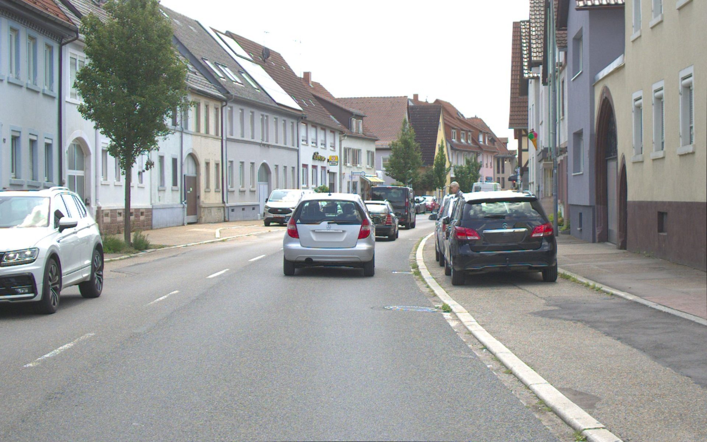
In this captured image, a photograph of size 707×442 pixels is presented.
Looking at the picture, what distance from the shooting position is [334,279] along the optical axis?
2323cm

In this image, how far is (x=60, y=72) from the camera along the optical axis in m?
40.1

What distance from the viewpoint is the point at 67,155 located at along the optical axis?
4042cm

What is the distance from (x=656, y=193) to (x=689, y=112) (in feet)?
12.1

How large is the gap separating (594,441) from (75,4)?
1618 inches

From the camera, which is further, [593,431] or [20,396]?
[20,396]

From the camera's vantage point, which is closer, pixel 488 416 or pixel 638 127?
pixel 488 416

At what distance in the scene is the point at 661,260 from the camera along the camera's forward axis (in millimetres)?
24708

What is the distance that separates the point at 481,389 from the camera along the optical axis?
1019cm

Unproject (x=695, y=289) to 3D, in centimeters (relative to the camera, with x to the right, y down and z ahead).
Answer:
(500, 105, 1832)

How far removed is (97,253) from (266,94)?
58903 mm

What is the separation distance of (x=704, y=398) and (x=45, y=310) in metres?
10.1

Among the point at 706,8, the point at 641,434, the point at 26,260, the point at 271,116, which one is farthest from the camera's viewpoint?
the point at 271,116

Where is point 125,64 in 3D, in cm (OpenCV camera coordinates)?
(-662, -442, 3698)

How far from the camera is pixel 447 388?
1018 cm

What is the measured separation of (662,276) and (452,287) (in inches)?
137

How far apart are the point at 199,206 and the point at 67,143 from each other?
22.1 meters

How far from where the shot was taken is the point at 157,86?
3723cm

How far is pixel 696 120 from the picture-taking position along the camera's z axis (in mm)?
22793

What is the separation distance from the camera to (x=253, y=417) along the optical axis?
874cm

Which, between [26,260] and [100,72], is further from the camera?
[100,72]

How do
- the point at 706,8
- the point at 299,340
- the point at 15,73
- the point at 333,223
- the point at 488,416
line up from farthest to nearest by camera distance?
the point at 15,73 > the point at 333,223 > the point at 706,8 > the point at 299,340 > the point at 488,416

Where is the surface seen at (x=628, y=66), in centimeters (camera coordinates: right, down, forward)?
(663, -357, 3022)
